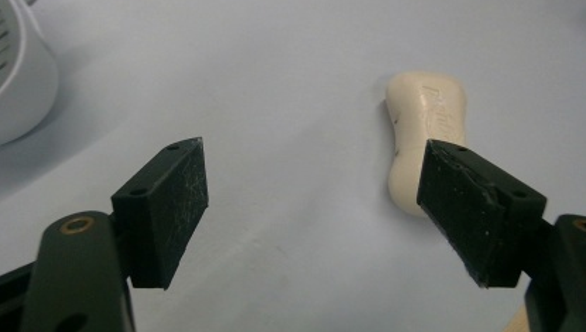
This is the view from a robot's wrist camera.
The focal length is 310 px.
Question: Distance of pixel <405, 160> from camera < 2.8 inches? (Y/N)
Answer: N

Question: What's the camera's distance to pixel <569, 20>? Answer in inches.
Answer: 10.2

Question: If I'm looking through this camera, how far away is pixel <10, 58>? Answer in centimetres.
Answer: 15.8

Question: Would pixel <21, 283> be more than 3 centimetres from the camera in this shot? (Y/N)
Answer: Y

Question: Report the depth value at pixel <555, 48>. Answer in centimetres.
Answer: 24.7

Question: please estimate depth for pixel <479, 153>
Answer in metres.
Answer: 0.206

